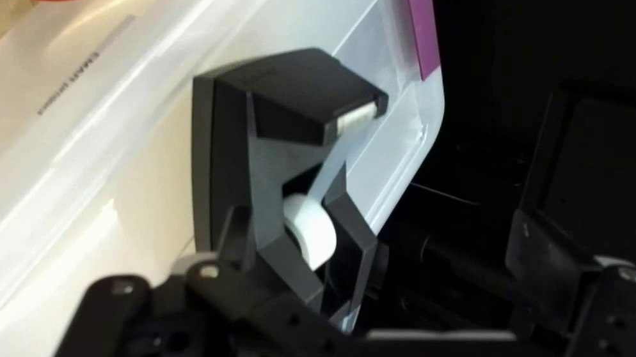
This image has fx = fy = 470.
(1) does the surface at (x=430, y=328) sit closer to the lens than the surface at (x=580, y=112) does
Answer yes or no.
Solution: no
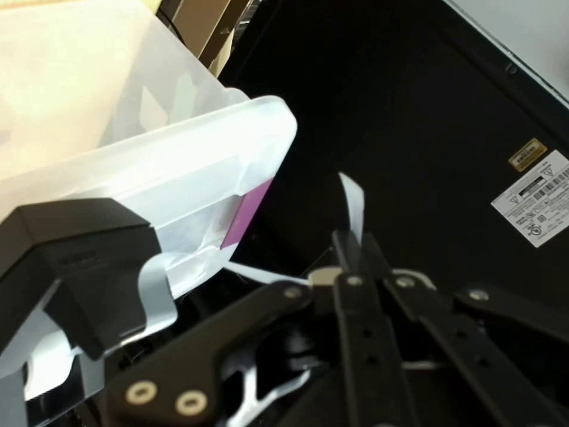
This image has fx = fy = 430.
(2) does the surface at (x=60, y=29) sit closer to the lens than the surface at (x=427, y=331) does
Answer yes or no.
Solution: no
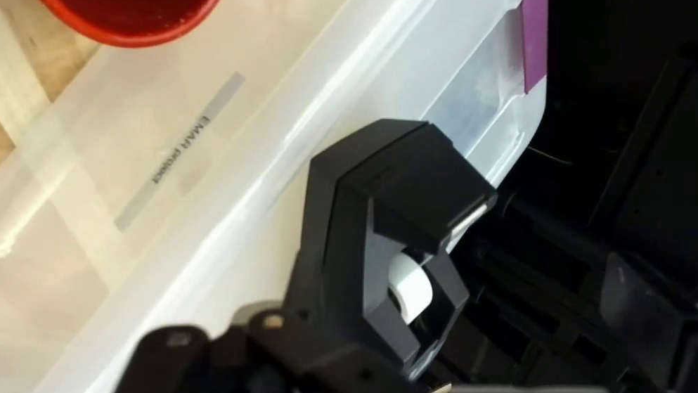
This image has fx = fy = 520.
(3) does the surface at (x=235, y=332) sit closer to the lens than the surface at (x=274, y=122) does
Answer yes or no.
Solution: yes
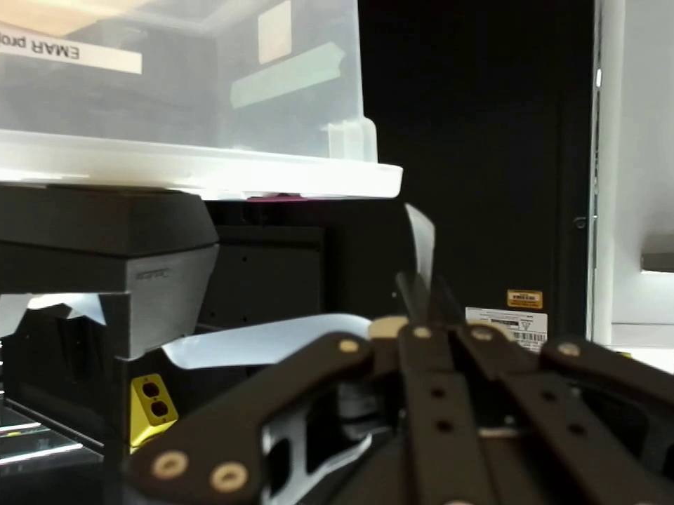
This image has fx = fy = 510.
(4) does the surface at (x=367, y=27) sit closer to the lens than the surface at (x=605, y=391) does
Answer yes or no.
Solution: no
